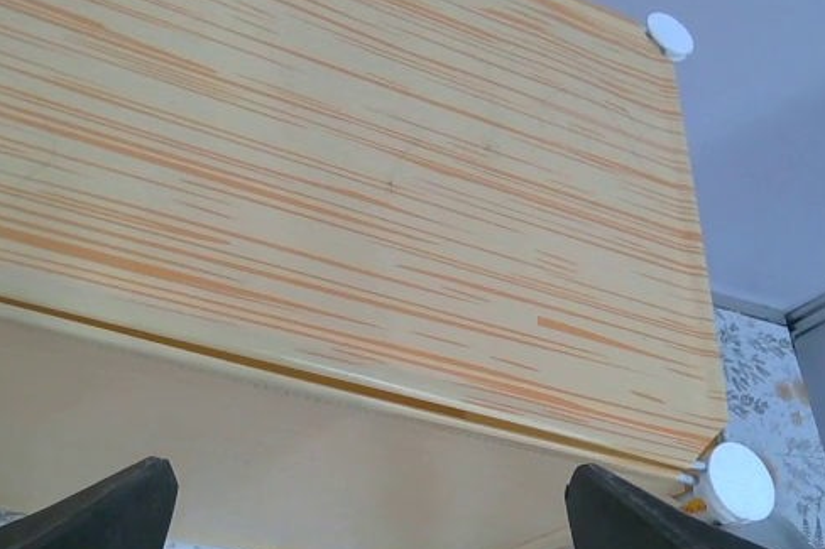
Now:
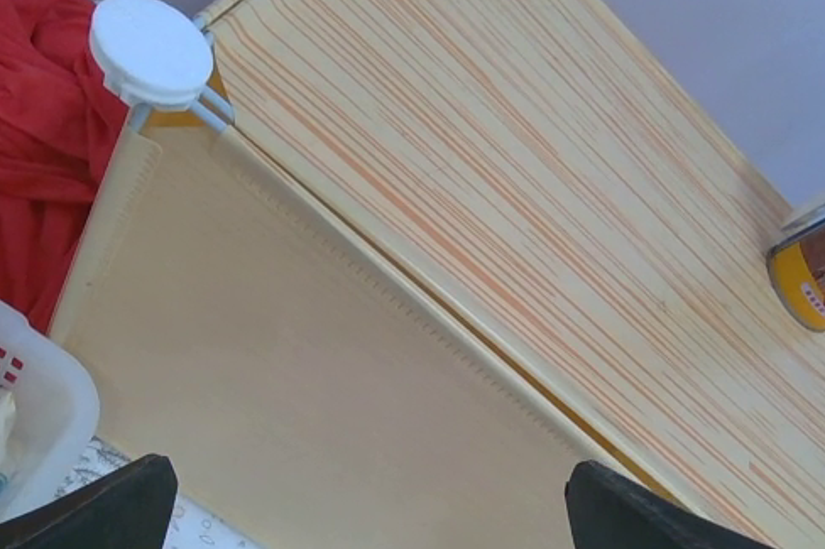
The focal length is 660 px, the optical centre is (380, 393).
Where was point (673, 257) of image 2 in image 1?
[403, 124]
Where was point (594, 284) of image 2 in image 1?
[285, 204]
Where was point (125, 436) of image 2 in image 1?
[3, 498]
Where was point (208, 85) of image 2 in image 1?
out of view
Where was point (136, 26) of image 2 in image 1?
out of view
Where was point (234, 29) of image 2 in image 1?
out of view
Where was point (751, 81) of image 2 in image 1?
out of view
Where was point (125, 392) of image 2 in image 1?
out of view
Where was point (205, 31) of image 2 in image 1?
out of view
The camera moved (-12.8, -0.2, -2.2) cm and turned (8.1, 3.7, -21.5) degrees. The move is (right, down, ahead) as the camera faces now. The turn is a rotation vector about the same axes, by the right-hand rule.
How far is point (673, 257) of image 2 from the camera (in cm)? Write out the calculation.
Same point in image 1: (403, 124)
Lens distortion: small
With the camera's turn undone = (403, 124) rotated by (-8.1, -3.7, 21.5) degrees = (437, 244)
Parallax in x = 437 - 673 = -236 px
Pixels from centre = 437 - 380 = 57 px
Depth = (focal length * move right - pixels from centre * move ahead) / parallax = (660 * (-12.8) - 57 * (-2.2)) / (-236) = (-8448 - (-125.4)) / (-236) = -8322.6 / (-236) = 35.3 cm
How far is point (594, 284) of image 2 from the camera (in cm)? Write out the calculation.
Same point in image 1: (285, 204)
Lens distortion: small
With the camera's turn undone = (285, 204) rotated by (-8.1, -3.7, 21.5) degrees = (303, 270)
Parallax in x = 303 - 594 = -291 px
Pixels from centre = 303 - 380 = -77 px
Depth = (focal length * move right - pixels from centre * move ahead) / parallax = (660 * (-12.8) - (-77) * (-2.2)) / (-291) = (-8448 - 169.4) / (-291) = -8617.4 / (-291) = 29.6 cm
